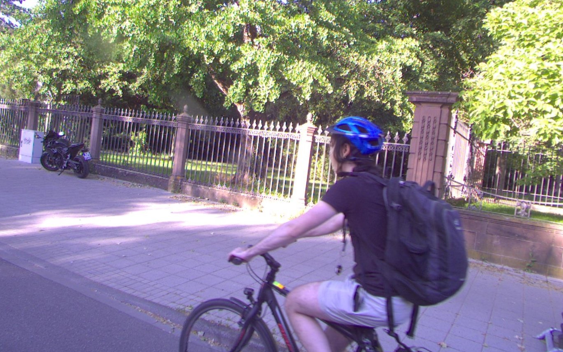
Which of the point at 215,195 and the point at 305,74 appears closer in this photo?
the point at 305,74

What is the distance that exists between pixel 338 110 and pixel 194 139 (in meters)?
15.8

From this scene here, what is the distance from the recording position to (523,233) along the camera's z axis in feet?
21.7

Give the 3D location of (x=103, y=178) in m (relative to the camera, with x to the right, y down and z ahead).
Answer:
(-5.13, 0.07, 11.76)

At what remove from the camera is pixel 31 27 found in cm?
1687

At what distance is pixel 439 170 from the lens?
284 inches

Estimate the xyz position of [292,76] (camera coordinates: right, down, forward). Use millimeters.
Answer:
(247, -2167, 9109)

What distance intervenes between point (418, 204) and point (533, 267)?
6117mm

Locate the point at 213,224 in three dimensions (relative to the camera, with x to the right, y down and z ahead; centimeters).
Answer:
(-128, 87, 766)

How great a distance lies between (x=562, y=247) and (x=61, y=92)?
55.4 feet

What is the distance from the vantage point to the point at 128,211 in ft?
26.4

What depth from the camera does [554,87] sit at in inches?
204

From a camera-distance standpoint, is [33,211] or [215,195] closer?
[33,211]

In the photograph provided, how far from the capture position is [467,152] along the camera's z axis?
11.7 metres

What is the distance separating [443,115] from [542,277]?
116 inches

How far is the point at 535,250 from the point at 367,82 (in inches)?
220

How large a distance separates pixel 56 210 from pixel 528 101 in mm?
7887

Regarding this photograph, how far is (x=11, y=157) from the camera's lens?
1466cm

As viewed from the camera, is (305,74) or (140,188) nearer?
(305,74)

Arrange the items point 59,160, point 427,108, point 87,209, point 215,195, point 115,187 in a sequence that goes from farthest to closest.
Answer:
point 59,160, point 115,187, point 215,195, point 87,209, point 427,108

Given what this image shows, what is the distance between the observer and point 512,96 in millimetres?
5489

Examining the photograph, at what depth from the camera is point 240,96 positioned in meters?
9.94

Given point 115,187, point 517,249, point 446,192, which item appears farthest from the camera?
point 115,187
